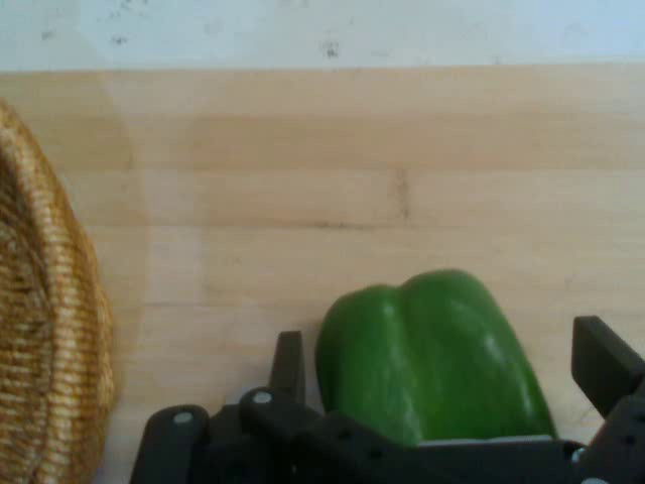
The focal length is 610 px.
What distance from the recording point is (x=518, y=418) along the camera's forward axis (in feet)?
0.539

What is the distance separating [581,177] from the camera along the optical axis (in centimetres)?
24.3

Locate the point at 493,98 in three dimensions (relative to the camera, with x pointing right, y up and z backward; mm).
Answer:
(70, 59, -253)

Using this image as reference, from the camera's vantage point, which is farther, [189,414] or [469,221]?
[469,221]

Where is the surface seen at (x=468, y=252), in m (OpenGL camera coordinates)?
(0.057, -0.004, -0.239)

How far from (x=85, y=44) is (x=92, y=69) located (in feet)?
0.047

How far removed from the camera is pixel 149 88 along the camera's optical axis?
0.267 metres

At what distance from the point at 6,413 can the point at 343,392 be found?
0.143 meters

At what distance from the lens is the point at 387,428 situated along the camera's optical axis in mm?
163

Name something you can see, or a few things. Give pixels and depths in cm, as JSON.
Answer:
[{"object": "basket", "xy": [40, 333], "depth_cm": 24.0}, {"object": "green pepper", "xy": [429, 352], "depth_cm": 17.1}]

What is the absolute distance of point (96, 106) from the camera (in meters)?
0.266

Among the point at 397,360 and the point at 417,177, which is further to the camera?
the point at 417,177

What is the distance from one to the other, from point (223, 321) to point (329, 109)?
0.323 ft

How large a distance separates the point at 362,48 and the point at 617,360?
180 mm

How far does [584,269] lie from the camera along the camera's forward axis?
0.234 metres

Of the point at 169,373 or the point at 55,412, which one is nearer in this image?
the point at 55,412

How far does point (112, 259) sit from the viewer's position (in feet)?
0.815

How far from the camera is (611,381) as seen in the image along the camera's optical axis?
147 mm
